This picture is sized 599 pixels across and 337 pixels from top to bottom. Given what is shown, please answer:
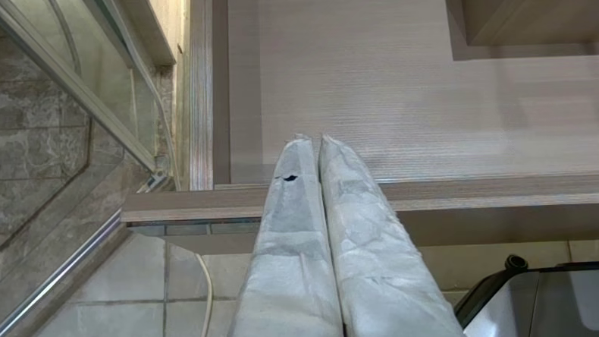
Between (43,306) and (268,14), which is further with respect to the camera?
(43,306)

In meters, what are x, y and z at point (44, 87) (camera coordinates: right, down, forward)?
(-0.357, -0.112, 0.671)

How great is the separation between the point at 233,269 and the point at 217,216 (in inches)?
15.95

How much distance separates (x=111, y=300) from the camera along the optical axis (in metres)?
0.614

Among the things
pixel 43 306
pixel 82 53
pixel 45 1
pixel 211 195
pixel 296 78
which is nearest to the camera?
pixel 211 195

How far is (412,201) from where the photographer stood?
0.868 feet

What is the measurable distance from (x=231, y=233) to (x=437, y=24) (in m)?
0.321

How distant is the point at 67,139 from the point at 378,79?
43.0 cm

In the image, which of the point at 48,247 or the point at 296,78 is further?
the point at 48,247

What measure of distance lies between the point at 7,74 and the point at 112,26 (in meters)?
0.293

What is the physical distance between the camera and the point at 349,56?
0.475m

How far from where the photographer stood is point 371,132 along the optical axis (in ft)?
1.517

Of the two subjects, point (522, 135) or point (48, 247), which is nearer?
point (522, 135)

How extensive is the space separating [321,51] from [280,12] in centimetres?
5.6

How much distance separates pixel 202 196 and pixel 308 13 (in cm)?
28.8

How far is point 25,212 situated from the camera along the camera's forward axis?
622mm

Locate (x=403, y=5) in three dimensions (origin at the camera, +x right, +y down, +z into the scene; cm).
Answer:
(9.9, -15.7, 48.7)

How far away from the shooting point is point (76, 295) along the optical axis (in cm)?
61.3

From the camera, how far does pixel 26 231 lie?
617 millimetres

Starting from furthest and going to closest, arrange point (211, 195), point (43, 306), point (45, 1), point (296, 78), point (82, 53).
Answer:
point (43, 306)
point (296, 78)
point (82, 53)
point (45, 1)
point (211, 195)

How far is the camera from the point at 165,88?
65.6cm

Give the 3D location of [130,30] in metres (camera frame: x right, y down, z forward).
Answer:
(-0.187, -0.152, 0.538)

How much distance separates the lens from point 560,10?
42.8cm
